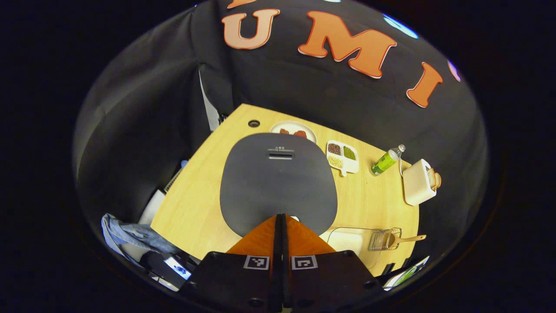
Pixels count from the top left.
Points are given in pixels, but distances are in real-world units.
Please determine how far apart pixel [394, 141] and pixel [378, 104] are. about 22.0 cm
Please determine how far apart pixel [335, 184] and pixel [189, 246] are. about 54.3 cm
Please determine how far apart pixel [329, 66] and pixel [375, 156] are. about 51.9 cm
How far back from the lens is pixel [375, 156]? about 57.1 cm
